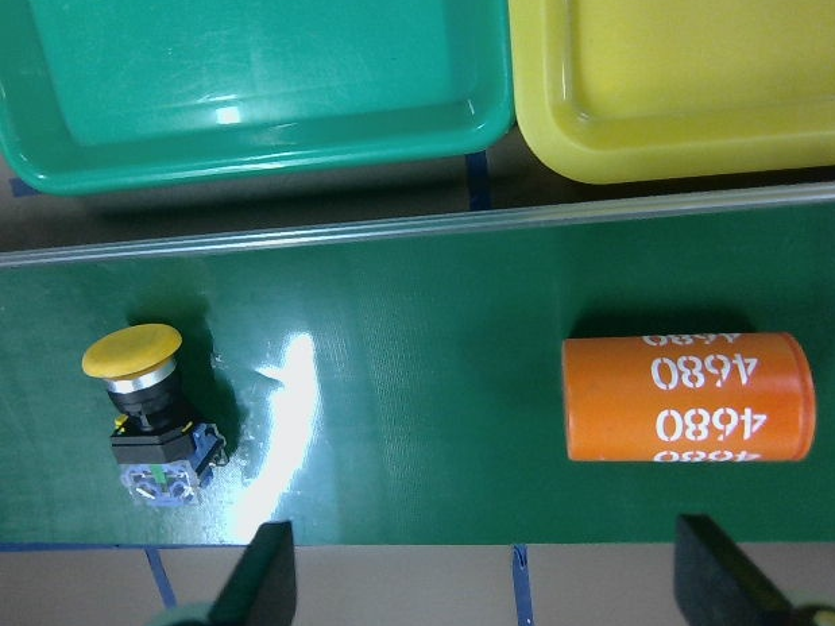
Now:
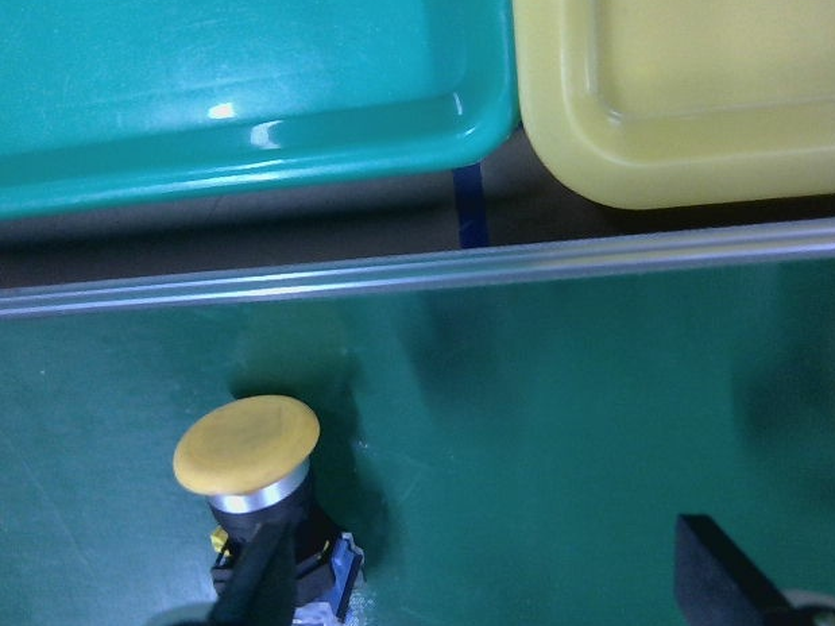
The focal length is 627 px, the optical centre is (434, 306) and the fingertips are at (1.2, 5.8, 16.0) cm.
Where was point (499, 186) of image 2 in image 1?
[501, 168]
